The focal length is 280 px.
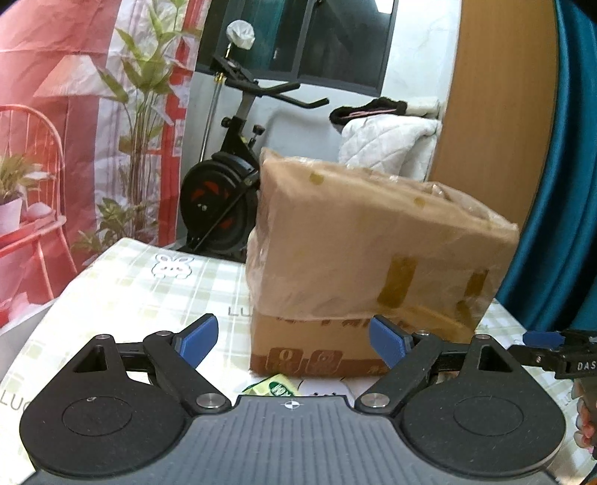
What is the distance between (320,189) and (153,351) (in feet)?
0.522

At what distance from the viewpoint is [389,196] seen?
0.205m

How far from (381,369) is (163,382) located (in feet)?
0.961

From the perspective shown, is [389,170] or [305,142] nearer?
[389,170]

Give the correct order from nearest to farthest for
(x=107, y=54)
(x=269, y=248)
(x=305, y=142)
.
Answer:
(x=269, y=248)
(x=107, y=54)
(x=305, y=142)

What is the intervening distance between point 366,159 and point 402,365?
2.612 feet

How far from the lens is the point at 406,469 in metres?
0.036

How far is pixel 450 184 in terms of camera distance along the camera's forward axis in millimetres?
661

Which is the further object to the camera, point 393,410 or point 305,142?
point 305,142

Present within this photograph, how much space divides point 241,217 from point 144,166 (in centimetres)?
50.8

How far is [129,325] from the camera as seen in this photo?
0.296 metres

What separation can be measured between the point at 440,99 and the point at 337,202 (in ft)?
3.082

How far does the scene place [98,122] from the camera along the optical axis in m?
0.576

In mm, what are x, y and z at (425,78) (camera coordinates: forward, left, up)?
(974, -594, 777)

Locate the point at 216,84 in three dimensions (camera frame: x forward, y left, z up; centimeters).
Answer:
(119.7, 40.0, 84.6)

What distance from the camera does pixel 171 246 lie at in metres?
1.059

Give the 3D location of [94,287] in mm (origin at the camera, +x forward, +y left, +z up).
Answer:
(334, 300, -57)

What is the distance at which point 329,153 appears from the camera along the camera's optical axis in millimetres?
1217

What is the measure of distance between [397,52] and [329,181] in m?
1.269

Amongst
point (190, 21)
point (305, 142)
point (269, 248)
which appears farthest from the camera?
point (305, 142)

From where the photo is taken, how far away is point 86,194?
630mm

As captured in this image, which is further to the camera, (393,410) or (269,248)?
(269,248)

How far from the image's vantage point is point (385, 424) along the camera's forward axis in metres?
0.050
